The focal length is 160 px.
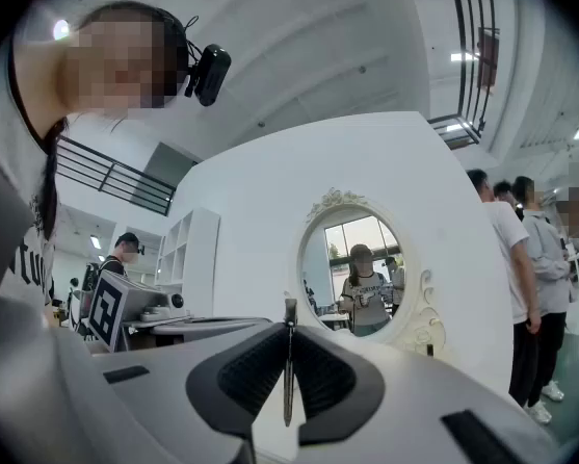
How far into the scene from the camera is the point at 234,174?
4.713ft

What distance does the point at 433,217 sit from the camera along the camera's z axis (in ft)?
1.524

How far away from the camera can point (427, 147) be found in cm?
54.1

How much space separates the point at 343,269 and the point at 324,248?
132mm

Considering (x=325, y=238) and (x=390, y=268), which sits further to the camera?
(x=325, y=238)

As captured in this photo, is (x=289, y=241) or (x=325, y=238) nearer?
(x=325, y=238)

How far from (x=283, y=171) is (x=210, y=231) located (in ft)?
2.390

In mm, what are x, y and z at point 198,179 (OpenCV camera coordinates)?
(-1343, -785, 2103)

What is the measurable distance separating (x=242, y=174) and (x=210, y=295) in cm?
103.5

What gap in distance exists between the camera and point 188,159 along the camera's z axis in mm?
3693

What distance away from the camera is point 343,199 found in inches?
25.66

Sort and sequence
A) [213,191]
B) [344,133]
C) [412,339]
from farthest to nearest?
[213,191]
[344,133]
[412,339]

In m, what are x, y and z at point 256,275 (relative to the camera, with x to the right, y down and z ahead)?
(-0.192, 0.246, 0.870)

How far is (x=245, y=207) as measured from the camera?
1.136 m

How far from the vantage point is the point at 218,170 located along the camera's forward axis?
1722 mm

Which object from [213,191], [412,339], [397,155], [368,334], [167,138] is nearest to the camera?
[412,339]

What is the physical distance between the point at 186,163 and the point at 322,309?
467.8 centimetres

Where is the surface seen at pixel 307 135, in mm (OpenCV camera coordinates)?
(121, -684, 1027)

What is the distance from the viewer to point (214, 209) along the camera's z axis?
143.2 cm

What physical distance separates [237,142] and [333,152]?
4.241 m

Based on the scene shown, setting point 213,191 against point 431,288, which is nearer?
point 431,288

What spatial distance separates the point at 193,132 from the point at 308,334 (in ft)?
15.828

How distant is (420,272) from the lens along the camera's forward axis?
413 millimetres
